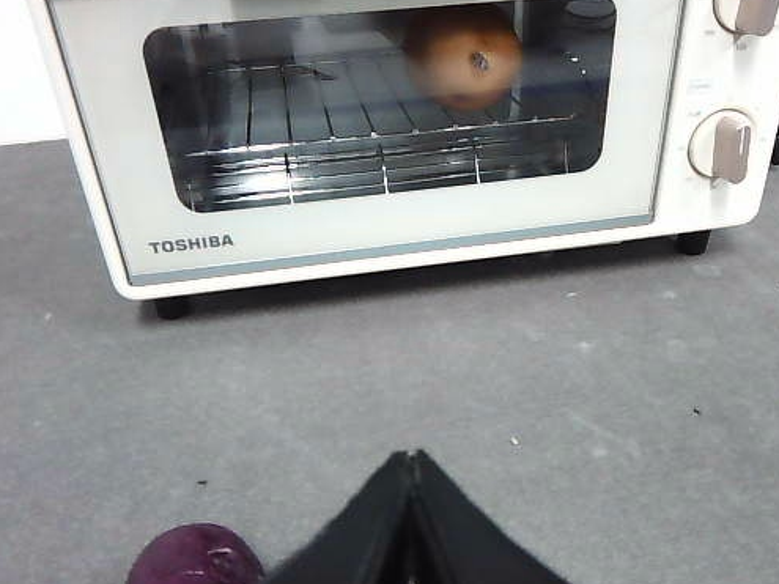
Question: Are you pointing at the purple vegetable closely enough that the miss is under 4 cm? (Y/N)
Answer: N

Question: How far off are the gripper fingertips from the oven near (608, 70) in cm? Number only.
Answer: 30.4

Question: How far is it, along the gripper's heading, from the fingertips to the purple vegetable in cm? Number only.
Answer: 6.8

